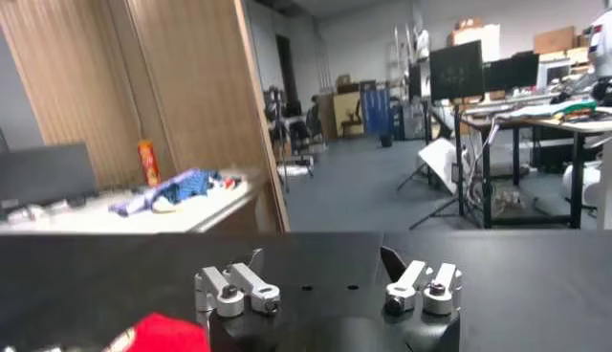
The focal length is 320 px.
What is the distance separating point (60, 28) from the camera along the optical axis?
1.620m

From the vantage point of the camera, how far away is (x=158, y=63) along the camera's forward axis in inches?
57.71

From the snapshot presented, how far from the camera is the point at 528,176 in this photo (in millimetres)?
2996

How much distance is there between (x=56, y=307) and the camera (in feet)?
1.699

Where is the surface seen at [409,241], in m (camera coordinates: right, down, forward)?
(0.174, 0.107, 0.547)

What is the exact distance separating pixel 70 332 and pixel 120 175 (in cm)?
161.5

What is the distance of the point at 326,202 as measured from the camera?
3.271m

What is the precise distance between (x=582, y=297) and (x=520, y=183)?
2.984 meters

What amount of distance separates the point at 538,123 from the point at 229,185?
1437 mm

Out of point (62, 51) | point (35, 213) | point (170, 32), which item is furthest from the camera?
point (62, 51)

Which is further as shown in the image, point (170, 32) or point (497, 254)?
point (170, 32)

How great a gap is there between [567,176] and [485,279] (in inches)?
101.64

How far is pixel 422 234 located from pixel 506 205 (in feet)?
7.381

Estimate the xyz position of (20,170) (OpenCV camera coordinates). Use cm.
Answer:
(-117.3, -3.6, 127.7)

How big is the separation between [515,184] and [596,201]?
32.88 inches

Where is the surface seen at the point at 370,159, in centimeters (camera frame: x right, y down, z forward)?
(95.1, -31.5, 490.2)

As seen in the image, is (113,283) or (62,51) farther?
(62,51)

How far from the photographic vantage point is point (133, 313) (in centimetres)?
46.6

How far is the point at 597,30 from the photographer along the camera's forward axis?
2.080m

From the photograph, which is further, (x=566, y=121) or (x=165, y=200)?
(x=566, y=121)

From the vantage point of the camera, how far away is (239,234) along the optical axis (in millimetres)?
705

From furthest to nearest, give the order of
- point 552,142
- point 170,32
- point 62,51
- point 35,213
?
point 552,142 → point 62,51 → point 170,32 → point 35,213

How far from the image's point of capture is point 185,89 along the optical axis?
149.5 cm
